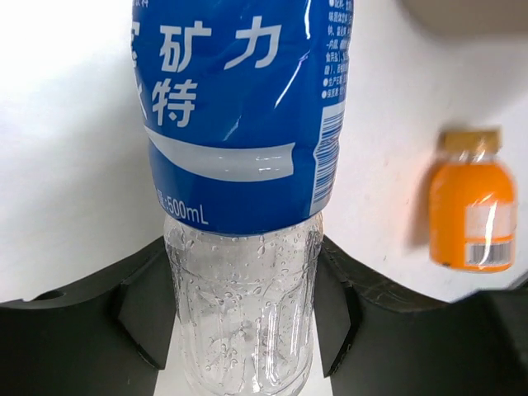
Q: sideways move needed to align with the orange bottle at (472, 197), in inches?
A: The left/right displacement of the orange bottle at (472, 197) relative to the tool tip is 7.0 inches to the right.
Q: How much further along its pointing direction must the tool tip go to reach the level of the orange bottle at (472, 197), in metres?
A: The remaining forward travel before the fingers are even with the orange bottle at (472, 197) is 0.086 metres.
